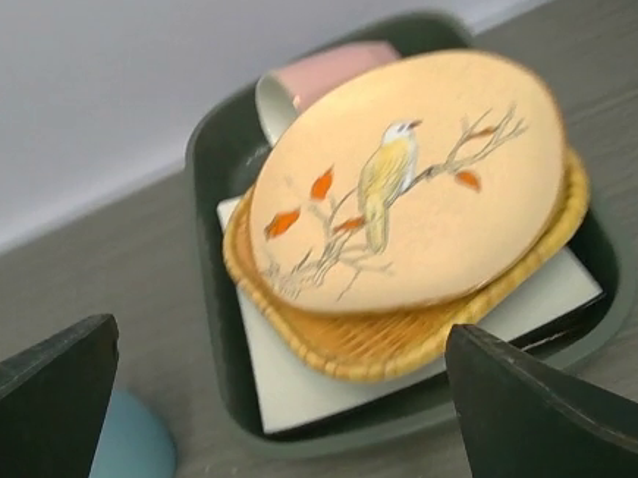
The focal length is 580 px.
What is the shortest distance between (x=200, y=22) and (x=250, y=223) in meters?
0.236

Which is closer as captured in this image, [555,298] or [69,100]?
[555,298]

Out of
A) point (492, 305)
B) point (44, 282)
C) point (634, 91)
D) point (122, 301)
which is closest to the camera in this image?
point (492, 305)

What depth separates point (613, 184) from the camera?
407mm

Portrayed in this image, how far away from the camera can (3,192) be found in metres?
0.603

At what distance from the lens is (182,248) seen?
525 millimetres

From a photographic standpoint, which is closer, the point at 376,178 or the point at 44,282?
the point at 376,178

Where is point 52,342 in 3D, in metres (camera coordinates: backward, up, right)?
(-0.118, -0.022, -0.057)

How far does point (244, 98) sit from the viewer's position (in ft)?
1.688

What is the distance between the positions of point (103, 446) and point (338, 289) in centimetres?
16.3

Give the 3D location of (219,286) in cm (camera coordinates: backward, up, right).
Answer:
(-41.8, -3.5, -7.3)

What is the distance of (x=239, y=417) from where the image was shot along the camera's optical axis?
1.109 feet

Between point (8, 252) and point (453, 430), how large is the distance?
1.737ft

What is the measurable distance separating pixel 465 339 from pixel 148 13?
18.37 inches

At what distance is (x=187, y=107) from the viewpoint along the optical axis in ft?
1.899

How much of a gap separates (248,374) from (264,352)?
0.062 feet

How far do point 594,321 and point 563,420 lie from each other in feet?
0.786

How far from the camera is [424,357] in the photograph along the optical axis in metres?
0.291

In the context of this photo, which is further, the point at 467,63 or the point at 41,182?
the point at 41,182

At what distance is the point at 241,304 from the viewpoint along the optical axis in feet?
1.367

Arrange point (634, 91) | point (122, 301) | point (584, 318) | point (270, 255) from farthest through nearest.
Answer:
point (122, 301)
point (634, 91)
point (270, 255)
point (584, 318)

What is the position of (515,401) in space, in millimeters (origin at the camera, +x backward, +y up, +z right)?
(-106, -30, 36)

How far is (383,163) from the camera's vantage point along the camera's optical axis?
38.1 centimetres
